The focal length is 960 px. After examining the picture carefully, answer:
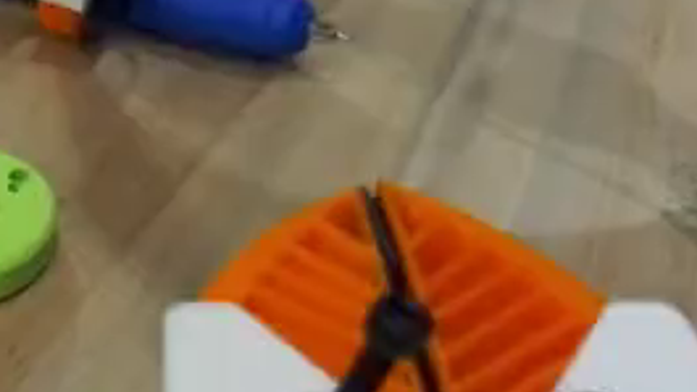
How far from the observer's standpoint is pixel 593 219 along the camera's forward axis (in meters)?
0.505

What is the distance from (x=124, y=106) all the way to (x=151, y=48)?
64mm

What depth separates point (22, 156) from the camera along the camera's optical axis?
449 mm

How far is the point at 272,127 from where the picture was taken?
51.2 cm

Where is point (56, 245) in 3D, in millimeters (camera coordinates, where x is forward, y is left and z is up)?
(404, 126, -22)

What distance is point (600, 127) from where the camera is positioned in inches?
22.70

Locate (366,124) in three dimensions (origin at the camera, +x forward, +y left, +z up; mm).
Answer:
(532, -9, 39)

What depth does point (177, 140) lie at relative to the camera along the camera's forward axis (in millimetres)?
486

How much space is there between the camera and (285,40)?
54.0cm

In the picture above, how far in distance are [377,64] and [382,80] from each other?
17 mm

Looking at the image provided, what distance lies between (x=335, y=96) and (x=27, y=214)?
0.215m

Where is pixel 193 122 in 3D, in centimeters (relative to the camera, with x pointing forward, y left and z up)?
(50.1, 8.2, 3.9)

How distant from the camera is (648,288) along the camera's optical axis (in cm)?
47.1

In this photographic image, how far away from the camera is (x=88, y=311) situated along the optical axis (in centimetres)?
38.1

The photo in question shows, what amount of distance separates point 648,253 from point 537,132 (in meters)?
0.099

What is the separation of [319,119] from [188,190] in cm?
10.2

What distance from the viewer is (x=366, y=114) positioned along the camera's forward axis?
54.2 centimetres

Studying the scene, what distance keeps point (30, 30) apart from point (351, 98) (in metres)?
0.192
